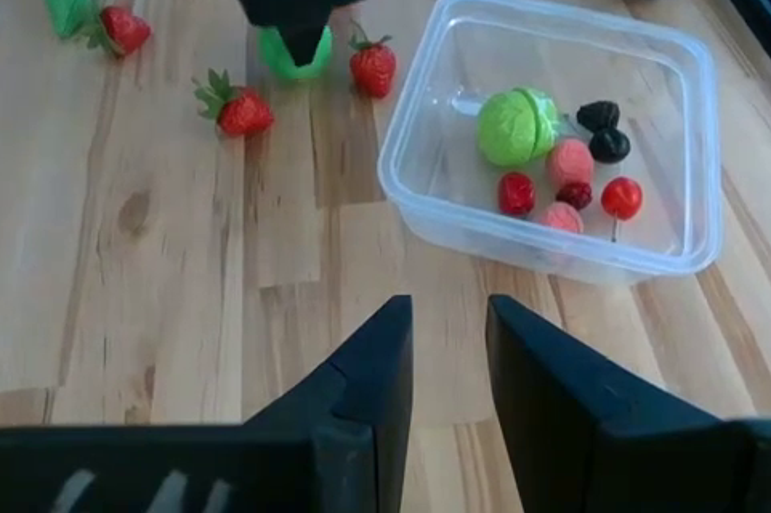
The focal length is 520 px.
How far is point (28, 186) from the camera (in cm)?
31.8
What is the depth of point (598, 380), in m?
0.069
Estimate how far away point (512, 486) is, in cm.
24.9
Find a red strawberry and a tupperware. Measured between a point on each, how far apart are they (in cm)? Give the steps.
Red strawberry: pixel (374, 63), depth ≈ 35.1 cm
Tupperware: pixel (505, 40), depth ≈ 35.0 cm
Difference across the image ≈ 8.9 cm
Depth difference = 35.1 − 35.0 = 0.1 cm
Straight-line distance = √(difference across the image² + depth difference²) = √(8.9² + 0.1²) = 8.9 cm
